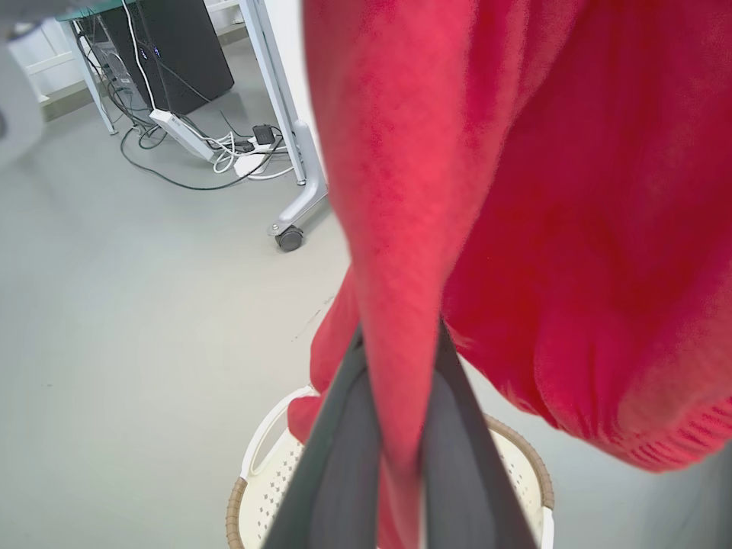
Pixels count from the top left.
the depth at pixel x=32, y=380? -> The depth is 76.4cm.
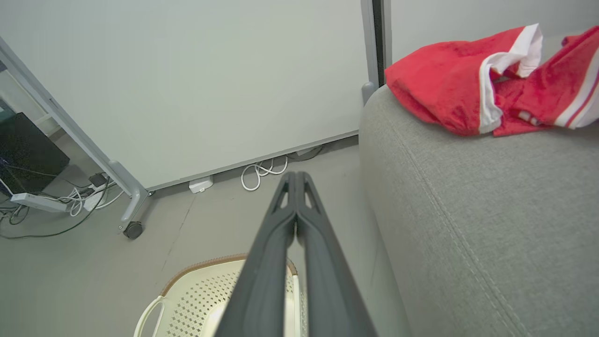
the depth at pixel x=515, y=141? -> The depth is 22.4cm.
